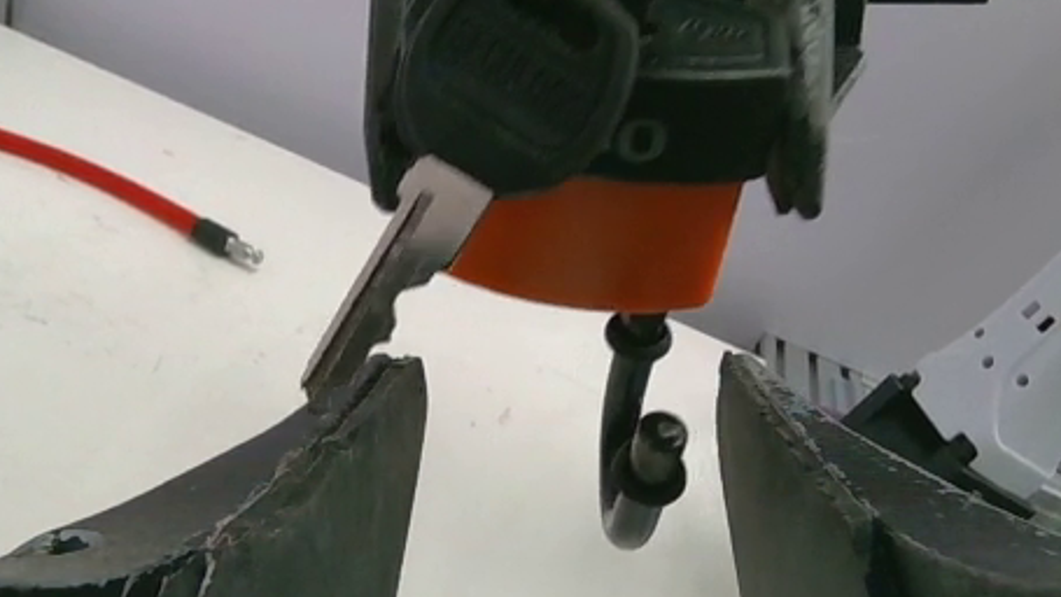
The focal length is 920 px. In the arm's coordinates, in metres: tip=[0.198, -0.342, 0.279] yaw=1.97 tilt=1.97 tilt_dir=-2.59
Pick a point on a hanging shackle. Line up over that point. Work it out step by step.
Hanging shackle: pixel (628, 455)
Spot straight below the gripper: (566, 376)
Gap right in the image: about 0.013 m
Gap up in the image: about -0.007 m
Image right, in the arm's axes = (cos(yaw), sin(yaw)) = (cos(1.97), sin(1.97)) = (-0.389, 0.921)
Image up, in the arm's axes = (-sin(yaw), cos(yaw)) = (-0.921, -0.389)
Move = gap right * image right + gap up * image up = 0.013 * (-0.389, 0.921) + (-0.007) * (-0.921, -0.389) = (0.001, 0.015) m
New position = tip + move = (0.198, -0.342) + (0.001, 0.015) = (0.199, -0.327) m
Length of the move = sqrt(0.001^2 + 0.015^2) = 0.015 m
Lined up before the move (within 0.02 m)? 0.015 < 0.02, so yes
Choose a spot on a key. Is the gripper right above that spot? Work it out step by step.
Key: pixel (507, 71)
Spot straight below the gripper: (566, 376)
Gap right in the image: about -0.024 m
Gap up in the image: about -0.031 m (measured parallel to the ground, though from here the point appears above the landing spot)
Image right, in the arm's axes = (cos(yaw), sin(yaw)) = (cos(1.97), sin(1.97)) = (-0.389, 0.921)
Image up, in the arm's axes = (-sin(yaw), cos(yaw)) = (-0.921, -0.389)
Move = gap right * image right + gap up * image up = -0.024 * (-0.389, 0.921) + (-0.031) * (-0.921, -0.389) = (0.038, -0.010) m
New position = tip + move = (0.198, -0.342) + (0.038, -0.010) = (0.236, -0.352) m
Length of the move = sqrt(0.038^2 + (-0.010)^2) = 0.039 m
Lined up (within 0.02 m)? 0.039 >= 0.02, so no
